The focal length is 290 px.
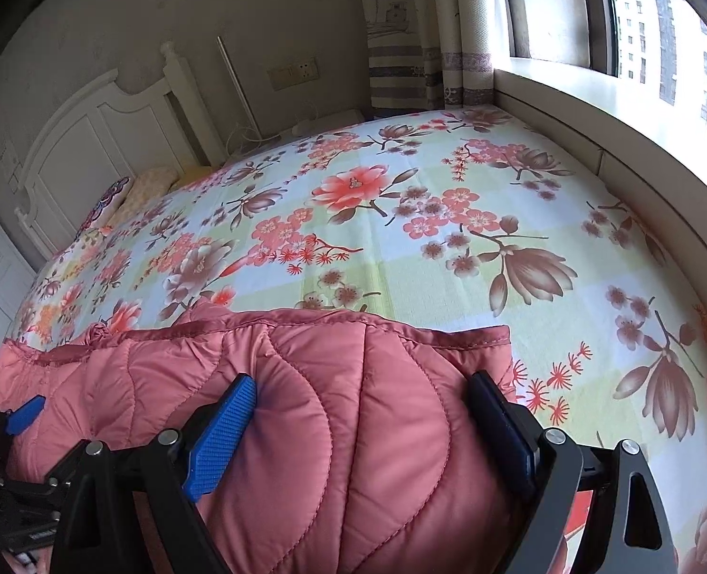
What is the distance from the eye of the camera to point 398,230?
210 mm

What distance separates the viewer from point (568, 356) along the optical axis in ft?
0.389

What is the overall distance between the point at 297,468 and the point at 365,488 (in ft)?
0.087

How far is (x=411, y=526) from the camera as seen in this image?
0.239 ft

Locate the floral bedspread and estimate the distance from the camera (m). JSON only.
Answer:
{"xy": [409, 252], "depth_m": 0.192}

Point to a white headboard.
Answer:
(105, 134)

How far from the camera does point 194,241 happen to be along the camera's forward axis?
11.26 inches

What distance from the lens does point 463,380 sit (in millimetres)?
111

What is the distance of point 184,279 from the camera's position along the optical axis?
9.61 inches

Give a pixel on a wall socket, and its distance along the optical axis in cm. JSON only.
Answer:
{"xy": [293, 74], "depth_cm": 83.4}

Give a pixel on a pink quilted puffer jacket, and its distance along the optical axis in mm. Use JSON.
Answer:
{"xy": [343, 437], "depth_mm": 99}

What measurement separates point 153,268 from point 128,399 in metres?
0.198

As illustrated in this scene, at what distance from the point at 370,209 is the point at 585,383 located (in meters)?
0.198

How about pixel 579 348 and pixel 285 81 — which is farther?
pixel 285 81

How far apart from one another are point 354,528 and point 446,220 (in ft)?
0.646

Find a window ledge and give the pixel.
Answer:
[614, 143]

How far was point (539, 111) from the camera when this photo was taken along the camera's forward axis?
26.0 centimetres

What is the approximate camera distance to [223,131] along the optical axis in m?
0.940

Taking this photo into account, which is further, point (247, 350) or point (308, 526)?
point (247, 350)

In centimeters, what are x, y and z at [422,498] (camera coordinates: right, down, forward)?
(2.3, 7.3, 8.0)

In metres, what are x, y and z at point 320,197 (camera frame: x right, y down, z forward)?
(-0.031, -0.084, 0.267)

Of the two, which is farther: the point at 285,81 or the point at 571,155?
the point at 285,81
